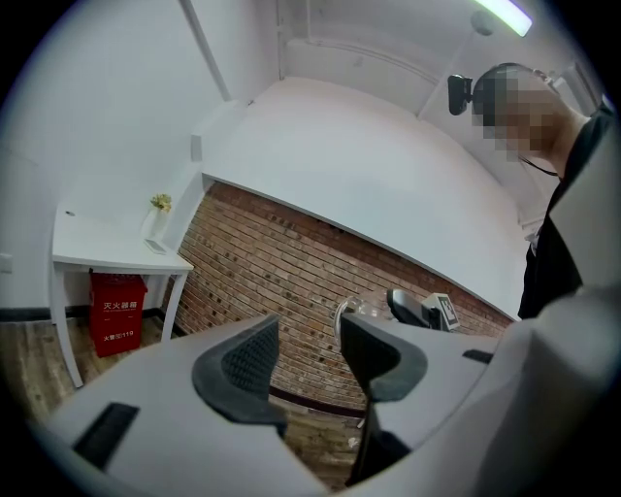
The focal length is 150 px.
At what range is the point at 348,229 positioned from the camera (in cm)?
96.0

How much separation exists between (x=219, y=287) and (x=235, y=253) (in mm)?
298

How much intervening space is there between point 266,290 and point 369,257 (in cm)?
79.9

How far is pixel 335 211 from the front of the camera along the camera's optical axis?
0.952 m

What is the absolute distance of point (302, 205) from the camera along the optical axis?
0.960 meters

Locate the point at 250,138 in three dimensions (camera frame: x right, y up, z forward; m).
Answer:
(-0.512, 0.945, 1.045)

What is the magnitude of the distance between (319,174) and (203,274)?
3.936 ft

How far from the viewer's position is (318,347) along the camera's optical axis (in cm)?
95.5

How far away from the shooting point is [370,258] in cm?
105.4

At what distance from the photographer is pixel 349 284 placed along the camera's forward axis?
1.027 m

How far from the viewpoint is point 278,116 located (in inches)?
42.56

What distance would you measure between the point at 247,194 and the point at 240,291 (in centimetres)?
78.5

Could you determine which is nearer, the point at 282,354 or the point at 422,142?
the point at 282,354

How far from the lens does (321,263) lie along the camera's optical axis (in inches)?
41.39

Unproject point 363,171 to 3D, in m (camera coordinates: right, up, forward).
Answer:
(0.397, 0.572, 0.991)

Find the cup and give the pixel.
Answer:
(354, 305)
